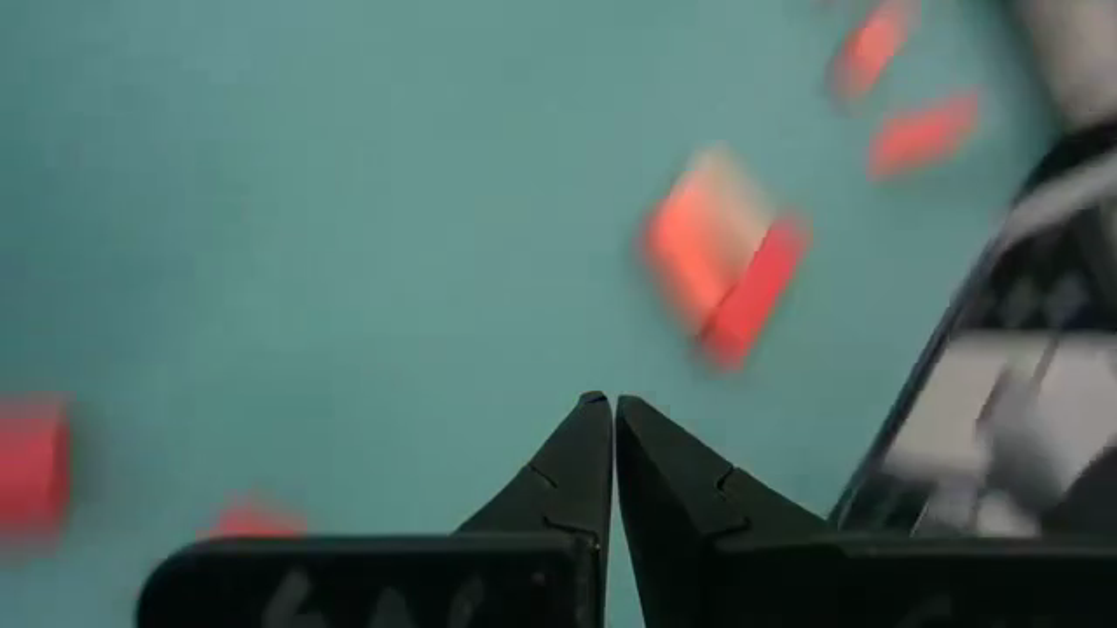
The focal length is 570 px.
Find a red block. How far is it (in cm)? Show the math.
Location: (32, 416)
Opposite edges: (34, 398), (34, 536)
Apparent size = 536 − 398 = 138 px
Real size ≈ 4.4 cm
Distance from the camera = focal length × real size / apparent size = 570 × 4.4 / 138 = 18.2 cm
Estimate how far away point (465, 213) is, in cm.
24.0
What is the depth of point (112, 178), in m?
0.182
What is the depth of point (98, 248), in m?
0.181
